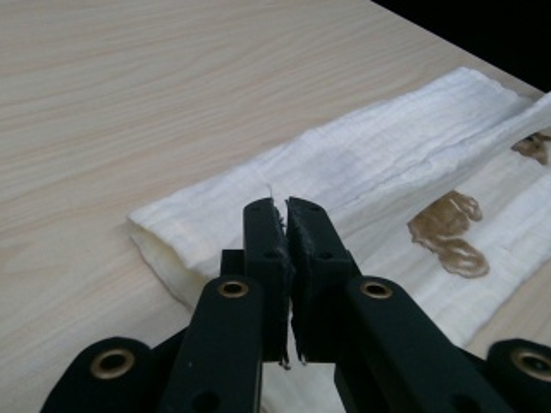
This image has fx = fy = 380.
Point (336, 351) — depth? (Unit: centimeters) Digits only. 8.0
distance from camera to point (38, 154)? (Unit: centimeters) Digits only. 20.3
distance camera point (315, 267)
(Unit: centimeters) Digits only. 7.9
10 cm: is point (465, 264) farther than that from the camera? Yes
